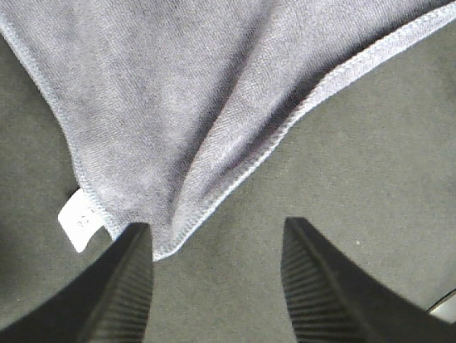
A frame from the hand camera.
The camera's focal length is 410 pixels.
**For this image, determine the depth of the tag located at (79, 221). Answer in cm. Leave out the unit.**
21.9

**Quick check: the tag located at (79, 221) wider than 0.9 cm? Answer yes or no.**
Yes

